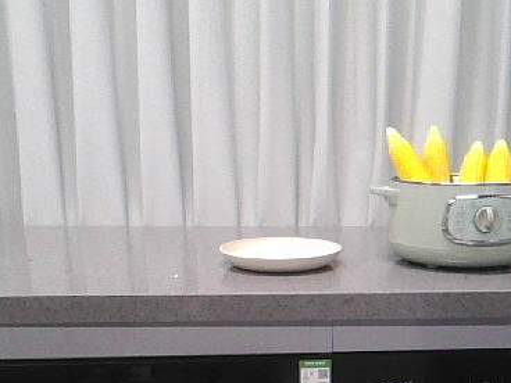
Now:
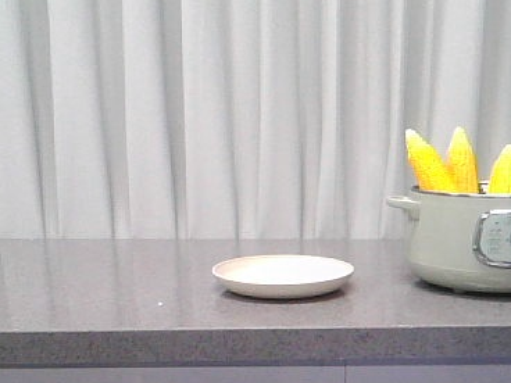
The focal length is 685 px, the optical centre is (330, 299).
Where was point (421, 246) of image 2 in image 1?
[399, 227]
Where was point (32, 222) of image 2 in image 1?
[55, 211]
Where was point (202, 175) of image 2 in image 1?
[207, 168]
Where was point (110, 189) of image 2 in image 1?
[124, 181]
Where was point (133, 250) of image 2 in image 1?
[147, 234]
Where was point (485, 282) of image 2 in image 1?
[453, 258]
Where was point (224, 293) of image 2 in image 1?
[229, 268]
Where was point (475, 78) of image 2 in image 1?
[452, 81]
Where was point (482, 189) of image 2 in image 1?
[453, 179]
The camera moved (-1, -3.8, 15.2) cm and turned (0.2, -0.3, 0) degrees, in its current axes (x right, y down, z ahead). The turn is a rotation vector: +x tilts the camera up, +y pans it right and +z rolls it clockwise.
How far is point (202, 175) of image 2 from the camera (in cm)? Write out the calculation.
Same point in image 1: (207, 168)
Lens distortion: small
Without the rotation = (207, 168) rotated by (-0.2, 0.3, 0) degrees = (211, 171)
Shift in x = 211 - 202 = 9 px, too small to triangulate
Estimated depth ~ 133.5 cm
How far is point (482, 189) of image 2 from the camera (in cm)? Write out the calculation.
Same point in image 1: (453, 179)
Lens distortion: small
Without the rotation = (453, 179) rotated by (-0.2, 0.3, 0) degrees = (457, 181)
Shift in x = 457 - 482 = -25 px
Pixels from centre = 457 - 330 = 127 px
Depth = (focal length * move right - pixels from centre * move ahead) / shift = (685 * (-1) - 127 * 15.2) / (-25) = (-685 - 1930.4) / (-25) = -2615.4 / (-25) = 104.6 cm
